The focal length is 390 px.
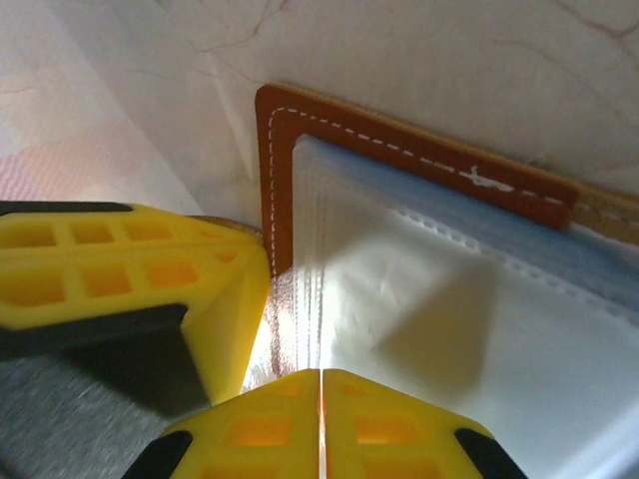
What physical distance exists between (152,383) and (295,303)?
0.04 metres

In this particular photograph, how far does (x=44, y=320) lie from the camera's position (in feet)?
0.20

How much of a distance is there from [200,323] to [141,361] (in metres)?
0.01

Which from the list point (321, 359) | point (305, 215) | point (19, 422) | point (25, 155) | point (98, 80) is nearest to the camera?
point (19, 422)

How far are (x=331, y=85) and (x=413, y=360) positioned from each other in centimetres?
5.3

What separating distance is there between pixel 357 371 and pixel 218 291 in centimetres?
3.8

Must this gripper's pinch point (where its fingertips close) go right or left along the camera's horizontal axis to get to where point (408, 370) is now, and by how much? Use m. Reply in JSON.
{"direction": "right", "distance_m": 0.017}

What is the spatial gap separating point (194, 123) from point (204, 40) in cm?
2.3

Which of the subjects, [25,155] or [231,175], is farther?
[25,155]

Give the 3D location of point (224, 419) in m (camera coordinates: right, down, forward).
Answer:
(-0.016, 0.031, 0.068)

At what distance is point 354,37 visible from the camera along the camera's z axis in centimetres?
6.1

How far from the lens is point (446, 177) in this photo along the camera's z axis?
0.193 feet

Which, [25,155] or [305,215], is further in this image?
[25,155]

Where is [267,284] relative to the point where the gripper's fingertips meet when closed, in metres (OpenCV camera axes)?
(-0.014, -0.023, 0.011)

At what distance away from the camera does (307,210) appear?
0.08 metres

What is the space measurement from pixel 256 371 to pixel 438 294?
4.20 inches

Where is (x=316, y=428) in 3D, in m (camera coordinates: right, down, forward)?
(0.000, 0.031, 0.065)

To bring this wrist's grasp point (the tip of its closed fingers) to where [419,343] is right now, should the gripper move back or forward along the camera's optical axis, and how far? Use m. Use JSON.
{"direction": "back", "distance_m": 0.021}

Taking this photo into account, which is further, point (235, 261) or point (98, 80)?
point (98, 80)

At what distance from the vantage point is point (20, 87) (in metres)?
0.17

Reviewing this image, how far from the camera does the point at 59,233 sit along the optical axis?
0.08 meters

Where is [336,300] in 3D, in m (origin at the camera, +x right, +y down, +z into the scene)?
(0.005, 0.013, 0.083)

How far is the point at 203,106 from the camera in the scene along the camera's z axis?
9.4cm

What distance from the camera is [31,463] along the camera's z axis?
0.06m

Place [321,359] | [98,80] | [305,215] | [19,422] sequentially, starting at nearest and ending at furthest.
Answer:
[19,422], [305,215], [321,359], [98,80]

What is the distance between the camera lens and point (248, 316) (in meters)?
0.09

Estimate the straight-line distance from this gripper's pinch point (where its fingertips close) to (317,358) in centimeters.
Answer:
1.0
